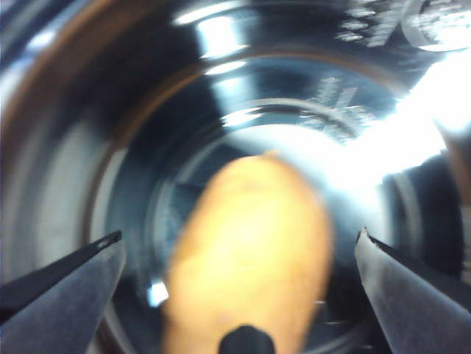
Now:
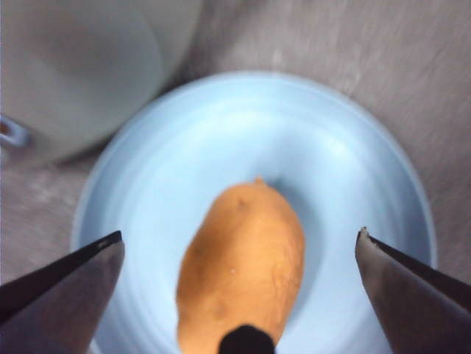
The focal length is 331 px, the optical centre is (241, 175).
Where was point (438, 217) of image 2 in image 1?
out of view
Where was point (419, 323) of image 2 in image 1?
on the gripper
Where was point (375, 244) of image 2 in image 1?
on the gripper
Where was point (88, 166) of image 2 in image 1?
out of view
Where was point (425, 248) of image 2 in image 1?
out of view
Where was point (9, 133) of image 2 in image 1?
out of view
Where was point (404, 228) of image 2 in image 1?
out of view
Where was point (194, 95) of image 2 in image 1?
out of view
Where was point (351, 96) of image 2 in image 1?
out of view
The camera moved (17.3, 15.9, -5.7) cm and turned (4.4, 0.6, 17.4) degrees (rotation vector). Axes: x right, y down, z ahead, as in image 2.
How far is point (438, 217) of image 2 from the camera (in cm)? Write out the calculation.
Match in image 1: out of view, so can't triangulate
Depth by eye: about 19.9 cm
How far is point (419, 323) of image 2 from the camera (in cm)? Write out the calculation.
Match in image 1: it moves with the camera, so can't triangulate
Depth by eye: about 9.5 cm
